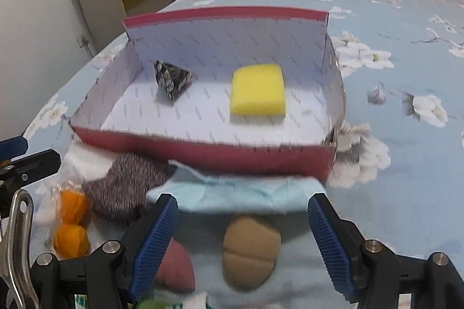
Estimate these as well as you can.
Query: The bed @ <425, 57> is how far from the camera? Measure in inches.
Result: The bed @ <425, 57> sits about 14 inches away.
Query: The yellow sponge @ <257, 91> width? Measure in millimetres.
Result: 58 millimetres or so.
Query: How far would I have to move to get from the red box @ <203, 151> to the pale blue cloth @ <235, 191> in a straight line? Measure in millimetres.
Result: Approximately 45 millimetres.
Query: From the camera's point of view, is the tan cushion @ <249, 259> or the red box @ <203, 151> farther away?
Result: The red box.
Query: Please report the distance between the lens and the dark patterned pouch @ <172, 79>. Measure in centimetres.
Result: About 28 centimetres.
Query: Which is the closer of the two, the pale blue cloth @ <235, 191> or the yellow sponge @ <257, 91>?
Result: It's the pale blue cloth.
